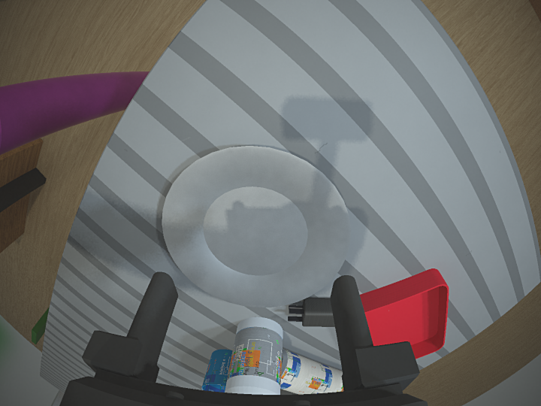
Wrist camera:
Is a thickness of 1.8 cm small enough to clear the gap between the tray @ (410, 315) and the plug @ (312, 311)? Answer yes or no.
No
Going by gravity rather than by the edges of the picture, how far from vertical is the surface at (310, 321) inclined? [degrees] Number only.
90
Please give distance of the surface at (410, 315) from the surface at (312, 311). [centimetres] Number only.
13.9
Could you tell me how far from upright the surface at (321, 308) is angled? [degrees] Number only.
2
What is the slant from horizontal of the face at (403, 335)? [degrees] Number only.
0
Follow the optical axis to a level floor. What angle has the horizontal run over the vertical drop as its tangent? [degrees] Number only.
26
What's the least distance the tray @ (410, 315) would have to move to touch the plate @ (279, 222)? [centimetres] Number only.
4.7
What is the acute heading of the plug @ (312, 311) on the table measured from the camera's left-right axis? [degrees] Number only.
2
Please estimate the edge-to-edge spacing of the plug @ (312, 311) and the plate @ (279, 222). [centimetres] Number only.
0.6
